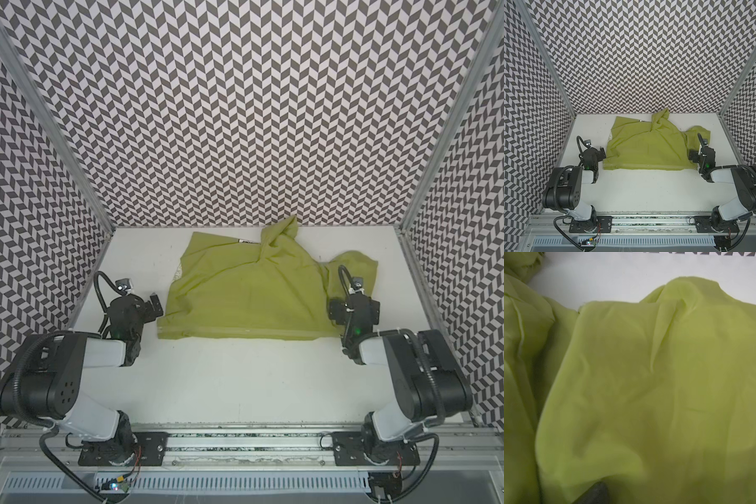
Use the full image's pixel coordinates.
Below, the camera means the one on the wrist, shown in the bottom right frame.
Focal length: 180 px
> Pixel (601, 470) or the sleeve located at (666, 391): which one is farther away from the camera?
The sleeve located at (666, 391)
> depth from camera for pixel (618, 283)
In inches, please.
12.7 inches
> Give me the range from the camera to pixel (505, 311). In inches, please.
6.0 inches
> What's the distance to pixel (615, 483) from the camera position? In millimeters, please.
105 millimeters
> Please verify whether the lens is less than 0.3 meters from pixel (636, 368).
Yes
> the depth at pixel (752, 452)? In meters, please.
0.109 meters
